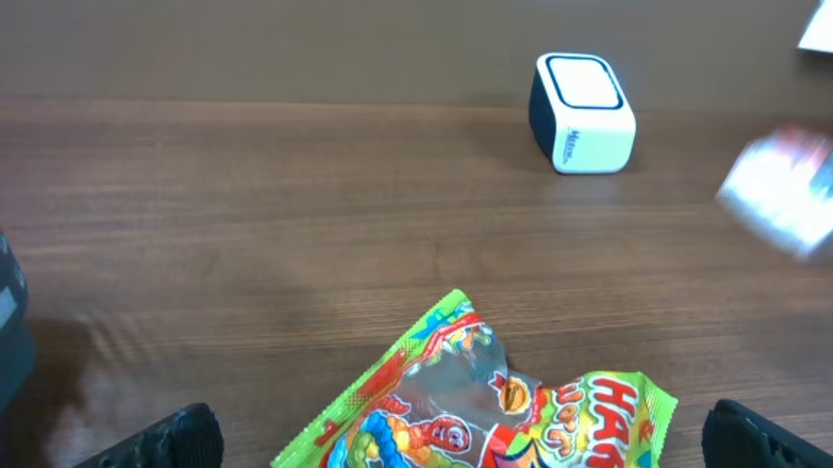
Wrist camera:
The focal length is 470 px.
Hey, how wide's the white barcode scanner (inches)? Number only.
4.4
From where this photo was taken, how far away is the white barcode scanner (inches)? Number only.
18.3
